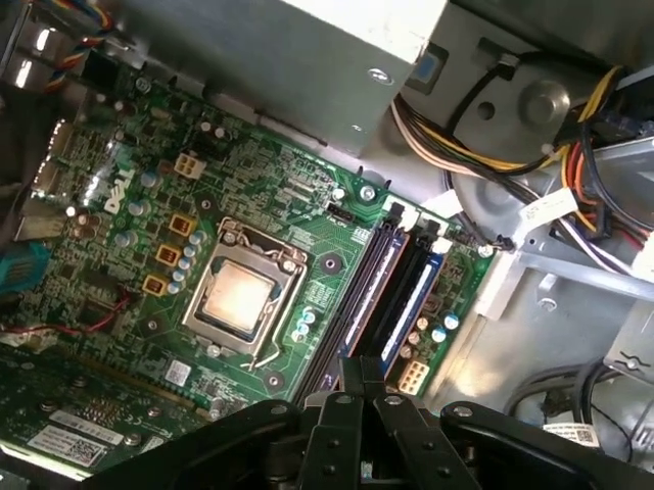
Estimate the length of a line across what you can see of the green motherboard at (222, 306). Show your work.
Real span: about 16.1 cm
Endpoints: (163, 437), (295, 147)
Span in the image = sqrt((295 - 163)^2 + (437 - 147)^2) = 319 px
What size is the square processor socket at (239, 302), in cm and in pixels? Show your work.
Real span: about 6.7 cm
Endpoints: (221, 345), (269, 235)
Span in the image = sqrt((269 - 221)^2 + (345 - 235)^2) = 120 px
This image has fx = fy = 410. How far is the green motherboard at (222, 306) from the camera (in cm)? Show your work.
Distance from the camera = focal length * real span / span in the image = 410 * 16.1 / 319 = 20.7 cm
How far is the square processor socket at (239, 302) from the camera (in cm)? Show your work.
Distance from the camera = focal length * real span / span in the image = 410 * 6.7 / 120 = 22.9 cm
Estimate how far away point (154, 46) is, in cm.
18.2
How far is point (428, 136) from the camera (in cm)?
20.8
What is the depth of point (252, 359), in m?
0.228
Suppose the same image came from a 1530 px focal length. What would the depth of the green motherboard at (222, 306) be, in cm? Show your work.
Distance from the camera = focal length * real span / span in the image = 1530 * 16.1 / 319 = 77.2 cm
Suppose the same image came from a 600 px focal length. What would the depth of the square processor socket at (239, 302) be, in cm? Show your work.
Distance from the camera = focal length * real span / span in the image = 600 * 6.7 / 120 = 33.5 cm
